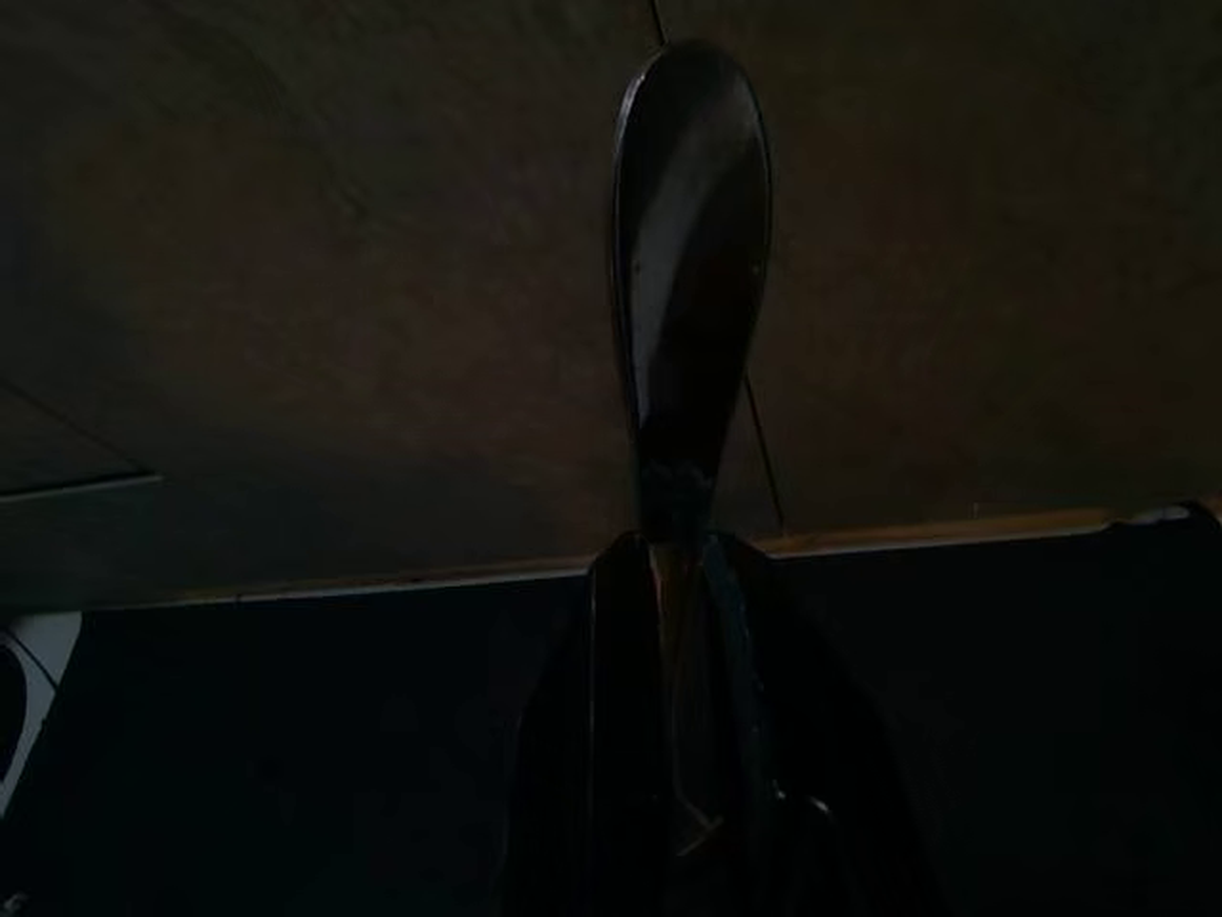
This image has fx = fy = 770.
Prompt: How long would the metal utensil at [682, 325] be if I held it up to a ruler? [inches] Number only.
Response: 2.6

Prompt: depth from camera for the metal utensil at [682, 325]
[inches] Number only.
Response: 3.9

